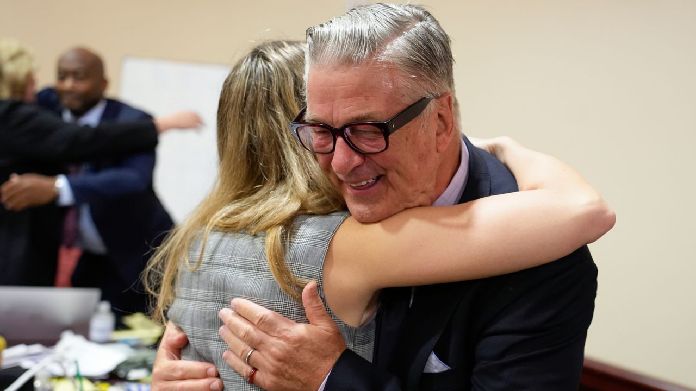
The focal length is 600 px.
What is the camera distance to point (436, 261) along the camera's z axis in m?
1.07

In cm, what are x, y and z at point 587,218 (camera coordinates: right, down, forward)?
(42, 4, 107)

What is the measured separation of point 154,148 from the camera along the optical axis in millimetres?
3488

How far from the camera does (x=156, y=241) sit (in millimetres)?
3506

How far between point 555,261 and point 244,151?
2.26 feet

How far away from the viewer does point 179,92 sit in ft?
16.7

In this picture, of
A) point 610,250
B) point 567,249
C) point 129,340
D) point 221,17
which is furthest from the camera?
point 221,17

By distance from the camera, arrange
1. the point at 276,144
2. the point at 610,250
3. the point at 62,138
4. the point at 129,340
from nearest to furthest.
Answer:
the point at 276,144 → the point at 129,340 → the point at 610,250 → the point at 62,138

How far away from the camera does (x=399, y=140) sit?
113 cm

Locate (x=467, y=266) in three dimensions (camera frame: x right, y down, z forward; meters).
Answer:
(0.21, 0.13, 1.06)

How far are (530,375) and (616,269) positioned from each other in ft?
6.01

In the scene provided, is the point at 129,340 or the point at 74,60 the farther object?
the point at 74,60

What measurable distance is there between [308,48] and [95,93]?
113 inches

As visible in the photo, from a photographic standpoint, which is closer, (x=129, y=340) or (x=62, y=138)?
(x=129, y=340)

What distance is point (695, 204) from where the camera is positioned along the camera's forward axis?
7.86ft

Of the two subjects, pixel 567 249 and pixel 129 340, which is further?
pixel 129 340

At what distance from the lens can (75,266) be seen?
3.52m

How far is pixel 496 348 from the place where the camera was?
43.3 inches

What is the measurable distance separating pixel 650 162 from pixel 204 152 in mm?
3505

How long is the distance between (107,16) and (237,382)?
4.79 meters

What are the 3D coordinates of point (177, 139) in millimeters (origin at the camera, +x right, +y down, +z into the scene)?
(-1419, -464, 5023)

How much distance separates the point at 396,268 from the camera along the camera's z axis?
3.55ft

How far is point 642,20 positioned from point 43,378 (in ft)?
8.49
